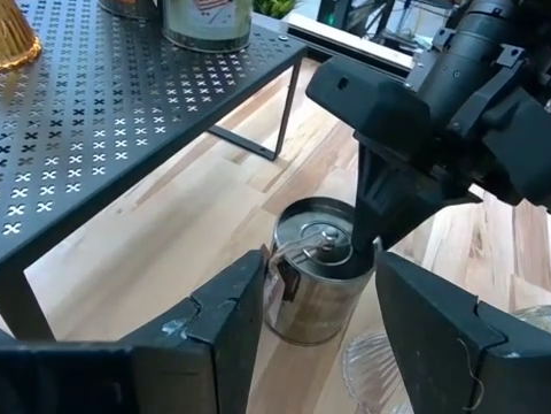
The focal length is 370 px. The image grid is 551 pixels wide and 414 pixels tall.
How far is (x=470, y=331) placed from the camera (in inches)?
2.42

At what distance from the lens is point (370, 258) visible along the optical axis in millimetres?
256

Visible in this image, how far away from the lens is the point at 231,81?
29.0cm

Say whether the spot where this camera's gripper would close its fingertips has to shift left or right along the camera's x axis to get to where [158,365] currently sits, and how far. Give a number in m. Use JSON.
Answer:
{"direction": "left", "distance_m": 0.026}

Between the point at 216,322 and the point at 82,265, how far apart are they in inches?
11.49

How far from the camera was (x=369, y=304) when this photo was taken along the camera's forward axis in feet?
1.084

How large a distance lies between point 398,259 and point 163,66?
0.839 feet

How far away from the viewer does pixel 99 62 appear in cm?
27.8

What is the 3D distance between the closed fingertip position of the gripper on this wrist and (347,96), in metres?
0.114

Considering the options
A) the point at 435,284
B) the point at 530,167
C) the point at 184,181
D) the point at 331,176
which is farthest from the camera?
the point at 331,176

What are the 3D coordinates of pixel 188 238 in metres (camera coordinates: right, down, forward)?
(-0.081, 0.030, 0.351)

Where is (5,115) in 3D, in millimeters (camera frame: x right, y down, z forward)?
(-156, -53, 219)

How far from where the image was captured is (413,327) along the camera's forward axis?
80 millimetres

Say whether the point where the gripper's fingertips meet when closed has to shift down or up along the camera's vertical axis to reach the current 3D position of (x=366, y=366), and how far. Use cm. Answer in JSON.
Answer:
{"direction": "down", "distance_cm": 10.6}

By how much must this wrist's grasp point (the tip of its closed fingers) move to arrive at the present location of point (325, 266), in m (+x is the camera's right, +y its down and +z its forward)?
(0.019, 0.019, 0.136)

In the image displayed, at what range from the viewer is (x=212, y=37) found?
30.5 centimetres

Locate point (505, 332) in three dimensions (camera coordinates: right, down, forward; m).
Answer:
(0.039, 0.021, 0.060)

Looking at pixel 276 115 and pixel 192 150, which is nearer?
pixel 192 150

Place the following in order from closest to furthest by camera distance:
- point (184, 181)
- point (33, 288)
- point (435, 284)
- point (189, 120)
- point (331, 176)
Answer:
1. point (435, 284)
2. point (189, 120)
3. point (33, 288)
4. point (184, 181)
5. point (331, 176)

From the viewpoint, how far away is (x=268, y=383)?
10.62 inches

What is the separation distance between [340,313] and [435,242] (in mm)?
187

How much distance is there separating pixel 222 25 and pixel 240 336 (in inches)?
11.28

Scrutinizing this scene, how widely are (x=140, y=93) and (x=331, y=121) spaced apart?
0.334 metres

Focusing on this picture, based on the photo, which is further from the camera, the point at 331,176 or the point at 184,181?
the point at 331,176

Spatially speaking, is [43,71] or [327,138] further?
[327,138]

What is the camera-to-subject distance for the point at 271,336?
29.5 cm

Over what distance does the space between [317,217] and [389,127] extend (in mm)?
102
